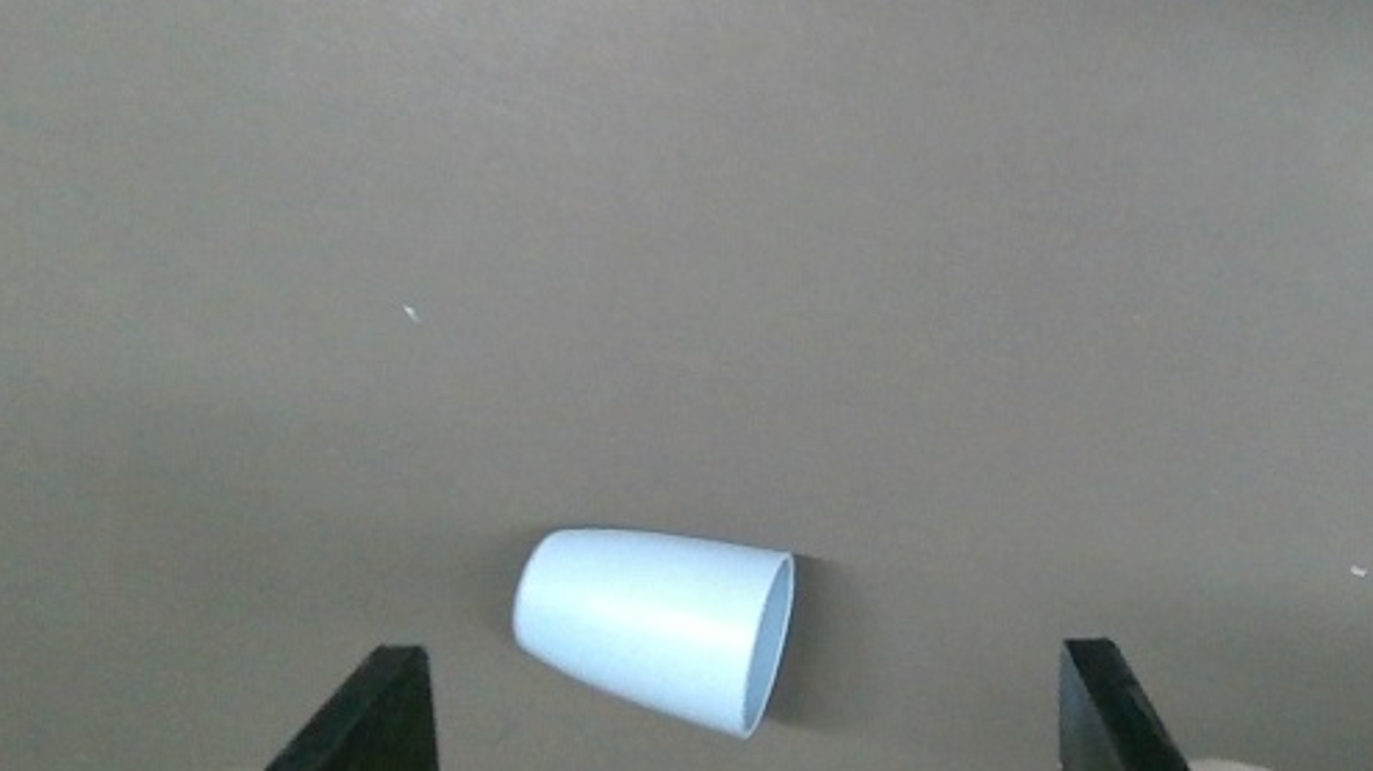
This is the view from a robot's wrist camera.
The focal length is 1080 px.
Question: What's the end-to-end length of the light-blue cup?
Answer: 120 millimeters.

Question: Could a parallel gripper set to 30 millimeters close around the light-blue cup?
Answer: No.

Question: I'd like the distance from the camera to the light-blue cup.
Answer: 436 millimeters.

